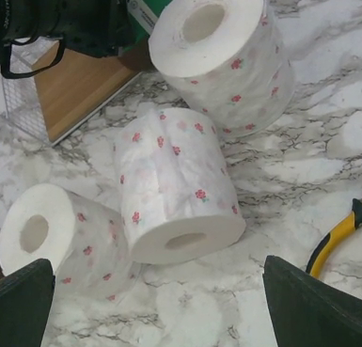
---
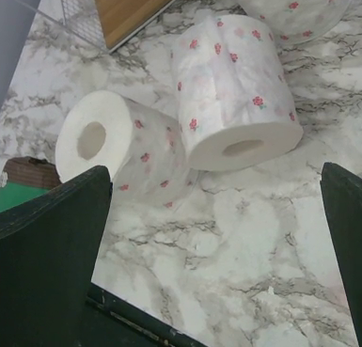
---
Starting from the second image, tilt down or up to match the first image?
Up.
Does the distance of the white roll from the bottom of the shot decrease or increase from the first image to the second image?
Increase.
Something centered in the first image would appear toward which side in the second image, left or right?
Right.
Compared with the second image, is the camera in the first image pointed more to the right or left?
Right.
